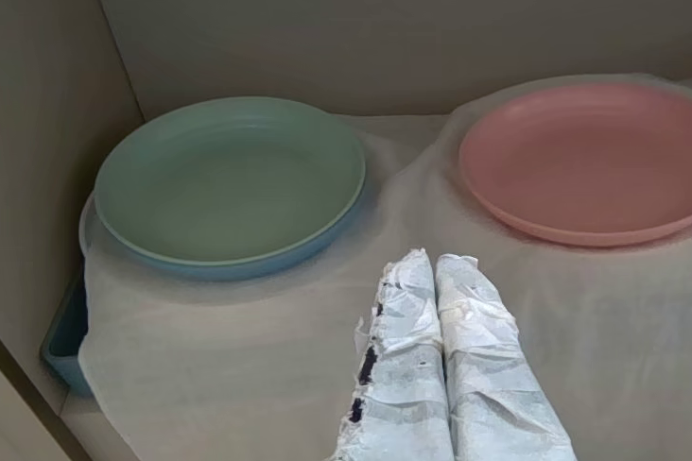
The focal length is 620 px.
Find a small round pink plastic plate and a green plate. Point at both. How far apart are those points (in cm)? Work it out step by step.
Small round pink plastic plate: pixel (601, 160), depth ≈ 47.3 cm
Green plate: pixel (232, 179), depth ≈ 48.2 cm
Offset across the image ≈ 28.8 cm
Depth offset = 48.2 - 47.3 = 0.9 cm
Straight-line distance = √(offset across the image² + depth offset²) = √(28.8² + 0.9²) = 28.8 cm
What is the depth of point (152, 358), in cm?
39.0
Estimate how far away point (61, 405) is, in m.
0.41
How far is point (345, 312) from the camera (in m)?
0.39
